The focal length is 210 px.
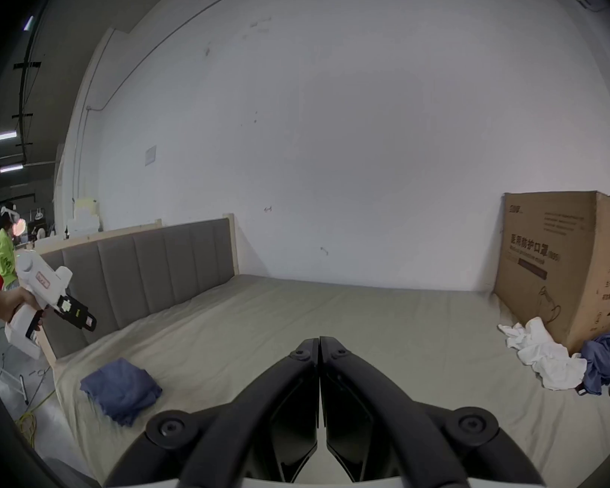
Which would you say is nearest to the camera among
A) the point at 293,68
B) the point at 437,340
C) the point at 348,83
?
the point at 437,340

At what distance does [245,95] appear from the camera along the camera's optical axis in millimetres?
1136

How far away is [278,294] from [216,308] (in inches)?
11.56

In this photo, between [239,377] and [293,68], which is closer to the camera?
[239,377]

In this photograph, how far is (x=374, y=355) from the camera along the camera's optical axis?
51.4 centimetres

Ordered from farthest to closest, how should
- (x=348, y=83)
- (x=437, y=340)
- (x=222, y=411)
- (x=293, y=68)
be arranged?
(x=293, y=68) > (x=348, y=83) > (x=437, y=340) > (x=222, y=411)

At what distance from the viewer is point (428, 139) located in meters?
0.807

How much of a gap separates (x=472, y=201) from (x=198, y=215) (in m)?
1.697

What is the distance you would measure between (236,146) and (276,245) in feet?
2.218

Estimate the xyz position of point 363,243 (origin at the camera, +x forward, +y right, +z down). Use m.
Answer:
(1.020, 0.288, -0.001)

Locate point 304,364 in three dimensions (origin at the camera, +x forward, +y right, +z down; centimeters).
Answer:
(7.8, -0.1, 5.0)

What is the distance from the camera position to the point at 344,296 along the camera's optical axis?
0.924m

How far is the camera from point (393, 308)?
0.770 m

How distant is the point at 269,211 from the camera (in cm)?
119.8

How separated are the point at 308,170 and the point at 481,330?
1.048 m

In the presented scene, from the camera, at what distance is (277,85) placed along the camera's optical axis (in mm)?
1042

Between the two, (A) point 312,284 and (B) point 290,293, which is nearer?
(B) point 290,293

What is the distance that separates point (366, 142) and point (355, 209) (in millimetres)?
338

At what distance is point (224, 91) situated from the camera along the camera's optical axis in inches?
46.96

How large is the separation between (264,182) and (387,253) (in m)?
0.775

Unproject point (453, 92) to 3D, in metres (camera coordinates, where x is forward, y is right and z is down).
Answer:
(0.692, 0.706, -0.755)

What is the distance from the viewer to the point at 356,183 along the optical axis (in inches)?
38.75
